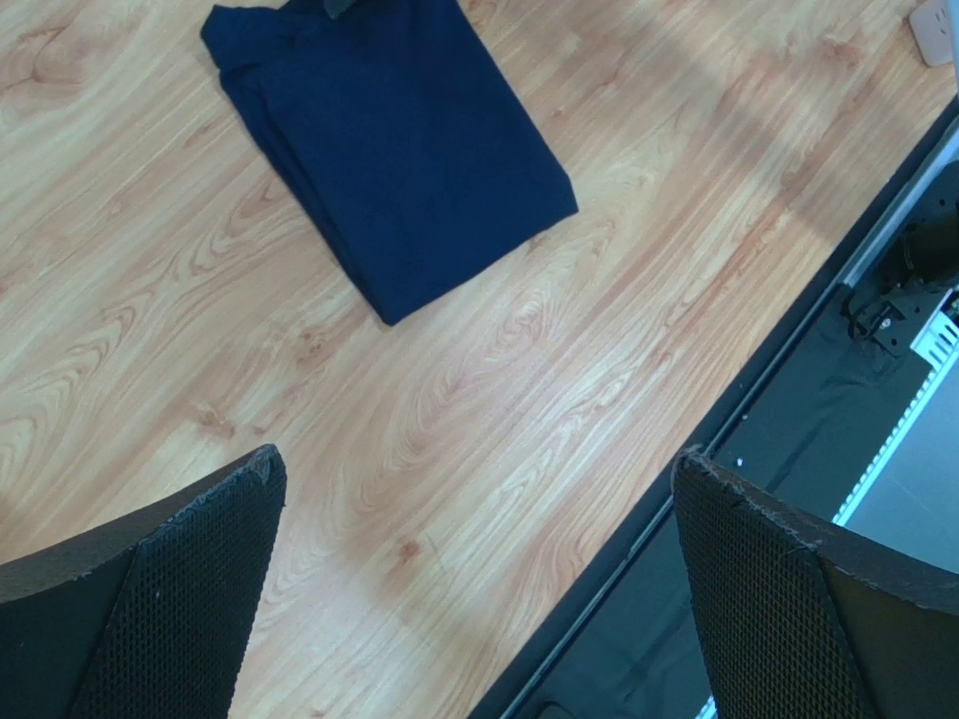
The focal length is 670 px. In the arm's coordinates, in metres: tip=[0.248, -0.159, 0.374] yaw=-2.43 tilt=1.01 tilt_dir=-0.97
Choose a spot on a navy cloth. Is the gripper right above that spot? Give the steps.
Navy cloth: pixel (398, 138)
Spot straight below the gripper: (396, 465)
Offset right in the image ~ -0.005 m
Offset up in the image ~ 0.256 m
Image right, in the arm's axes = (cos(yaw), sin(yaw)) = (cos(-2.43), sin(-2.43)) = (-0.757, -0.653)
Image up, in the arm's axes = (-sin(yaw), cos(yaw)) = (0.653, -0.757)
Move = offset right * image right + offset up * image up = -0.005 * (-0.757, -0.653) + 0.256 * (0.653, -0.757) = (0.171, -0.191) m
New position = tip + move = (0.248, -0.159) + (0.171, -0.191) = (0.419, -0.350) m
Distance to move = sqrt(0.171**2 + (-0.191)**2) = 0.256 m
Lined up (within 0.02 m)? 0.256 >= 0.02, so no
